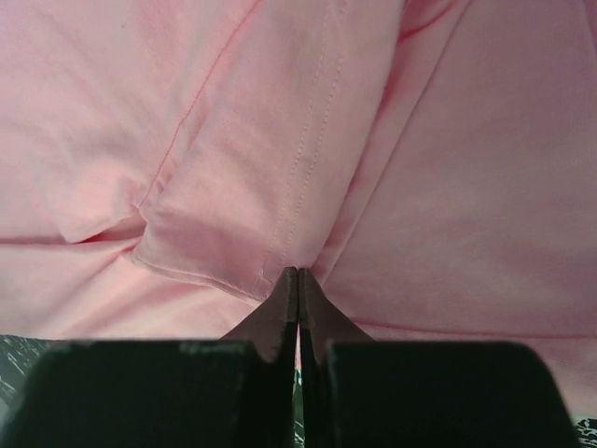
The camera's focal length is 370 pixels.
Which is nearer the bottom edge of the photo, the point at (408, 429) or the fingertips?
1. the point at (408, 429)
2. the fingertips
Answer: 1
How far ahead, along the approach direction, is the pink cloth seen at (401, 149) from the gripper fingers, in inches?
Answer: 0.7 inches
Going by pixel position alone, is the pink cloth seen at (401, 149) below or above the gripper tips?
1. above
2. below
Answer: 1
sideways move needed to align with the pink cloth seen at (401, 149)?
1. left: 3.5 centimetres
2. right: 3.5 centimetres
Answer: 2
